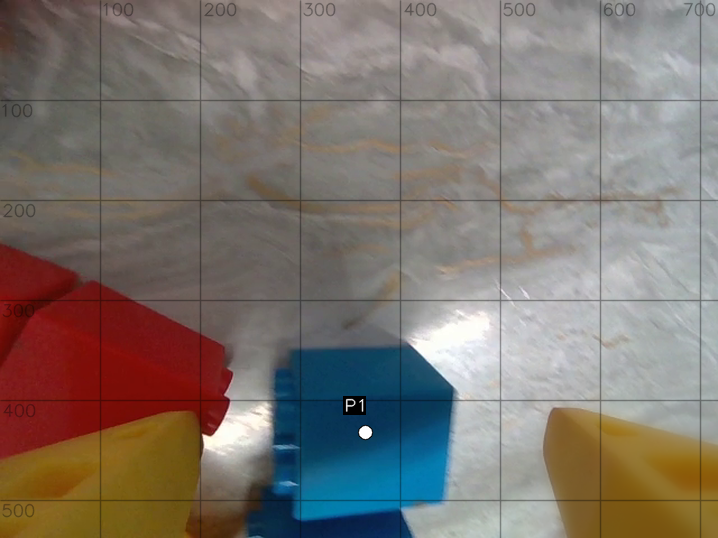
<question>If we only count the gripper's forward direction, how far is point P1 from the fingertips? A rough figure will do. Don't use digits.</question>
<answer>Nine millimetres</answer>
